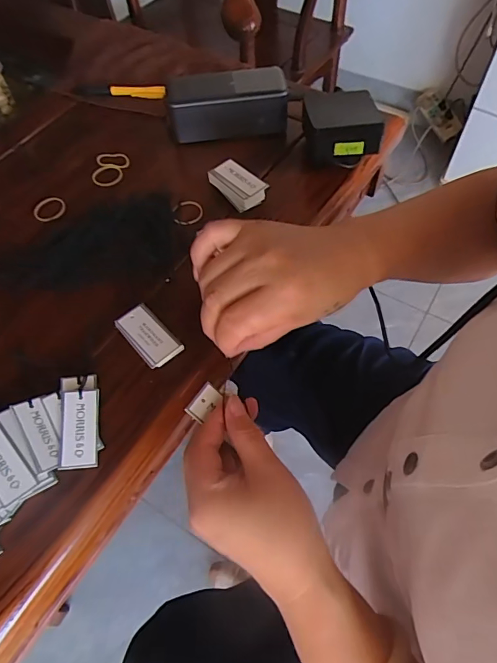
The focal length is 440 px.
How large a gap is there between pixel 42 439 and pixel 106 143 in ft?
1.152

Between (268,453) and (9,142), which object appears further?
(9,142)

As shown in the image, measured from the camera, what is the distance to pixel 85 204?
1.516ft

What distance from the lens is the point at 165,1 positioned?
1.272 metres

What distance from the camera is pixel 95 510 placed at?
307mm

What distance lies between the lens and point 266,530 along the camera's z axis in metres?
0.242

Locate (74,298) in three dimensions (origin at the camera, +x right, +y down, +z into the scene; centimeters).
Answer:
(-15.4, -2.9, 38.9)

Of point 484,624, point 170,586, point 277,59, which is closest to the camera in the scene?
point 484,624

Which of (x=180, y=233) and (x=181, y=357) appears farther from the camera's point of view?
(x=180, y=233)

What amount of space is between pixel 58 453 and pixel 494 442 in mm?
275

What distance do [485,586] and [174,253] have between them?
337 millimetres

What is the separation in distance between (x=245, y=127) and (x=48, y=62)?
1.266 ft

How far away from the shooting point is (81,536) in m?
0.301

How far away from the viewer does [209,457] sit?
0.265 meters

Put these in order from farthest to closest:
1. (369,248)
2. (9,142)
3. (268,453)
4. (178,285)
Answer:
(9,142) > (178,285) > (369,248) > (268,453)

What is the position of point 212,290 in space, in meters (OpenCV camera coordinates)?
(-0.022, -0.025, 0.272)

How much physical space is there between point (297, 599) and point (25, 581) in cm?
17.6

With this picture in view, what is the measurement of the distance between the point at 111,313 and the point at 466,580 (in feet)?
1.023

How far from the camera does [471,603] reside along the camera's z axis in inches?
7.09

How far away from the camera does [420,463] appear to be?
23.1 centimetres

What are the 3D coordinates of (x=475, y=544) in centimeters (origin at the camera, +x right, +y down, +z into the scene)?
(9.6, 9.0, 18.6)

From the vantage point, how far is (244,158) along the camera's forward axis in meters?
0.469

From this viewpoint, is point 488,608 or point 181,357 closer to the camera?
point 488,608
